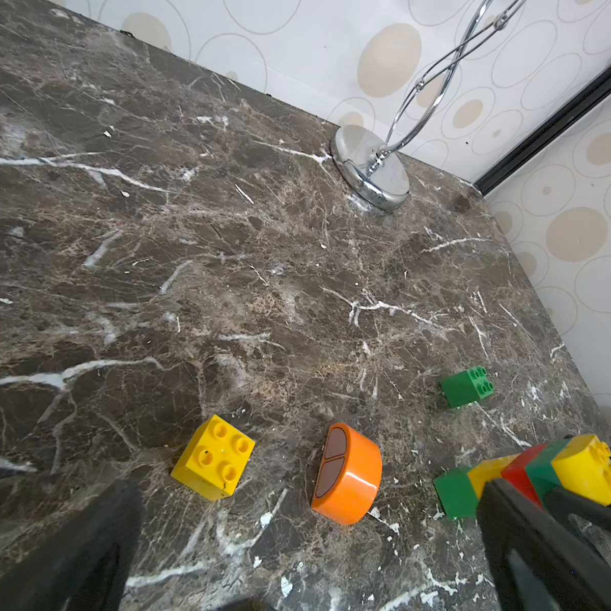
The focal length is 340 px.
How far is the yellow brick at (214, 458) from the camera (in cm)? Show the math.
True size ≈ 3.5 cm
Endpoints: (189, 443), (241, 474)
Apparent size = √((241 − 189)² + (474 − 443)²) = 61 px
Distance from the camera = focal length × true size / apparent size = 340 × 3.5 / 61 = 19.5 cm
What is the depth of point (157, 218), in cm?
29.4
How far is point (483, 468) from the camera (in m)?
0.292
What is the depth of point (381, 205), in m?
0.504
